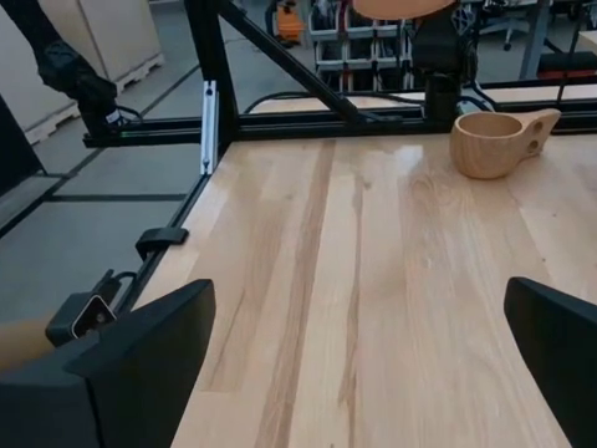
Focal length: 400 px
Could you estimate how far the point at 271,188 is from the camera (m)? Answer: 0.573 meters
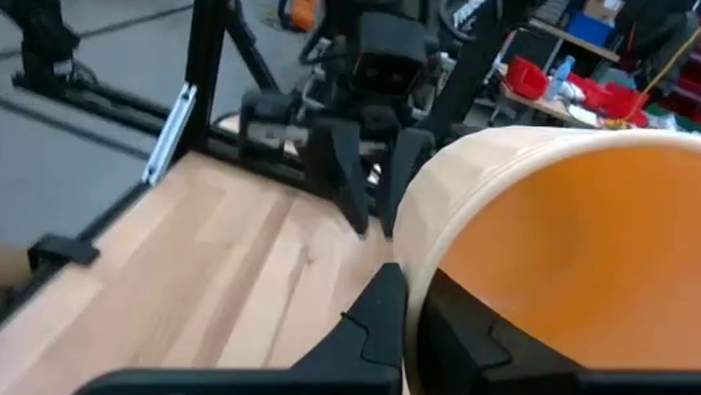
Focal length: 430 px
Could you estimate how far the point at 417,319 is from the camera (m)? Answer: 0.086 meters
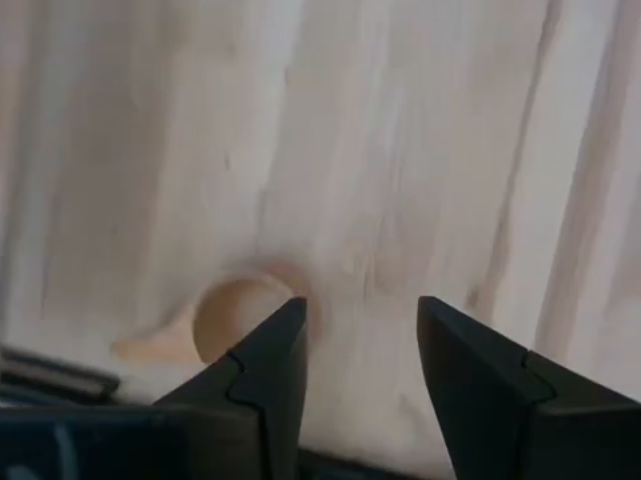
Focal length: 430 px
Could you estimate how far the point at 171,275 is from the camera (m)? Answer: 0.370 meters
